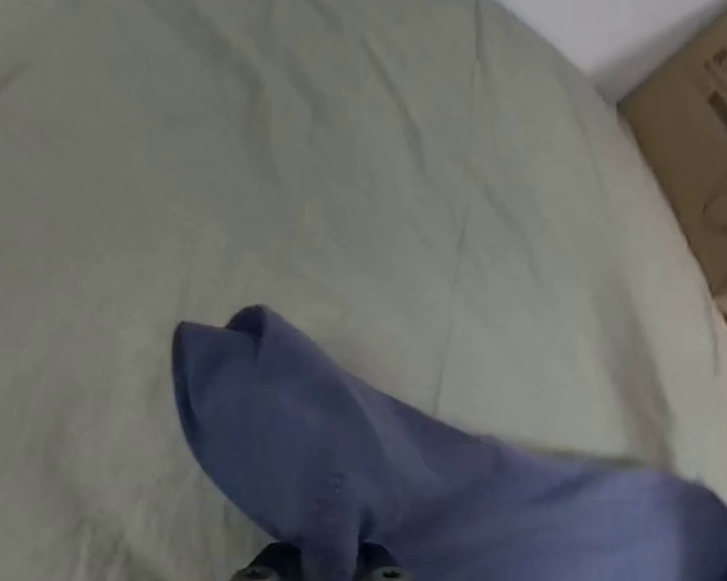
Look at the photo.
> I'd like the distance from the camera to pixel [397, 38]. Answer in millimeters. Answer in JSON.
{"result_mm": 434}
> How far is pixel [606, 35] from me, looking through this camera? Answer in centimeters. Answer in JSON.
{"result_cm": 95.8}
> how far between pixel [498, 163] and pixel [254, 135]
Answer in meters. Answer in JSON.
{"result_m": 0.232}
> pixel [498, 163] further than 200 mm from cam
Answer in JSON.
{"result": true}
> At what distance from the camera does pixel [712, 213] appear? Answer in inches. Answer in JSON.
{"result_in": 31.4}
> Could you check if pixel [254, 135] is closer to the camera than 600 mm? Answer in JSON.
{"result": true}
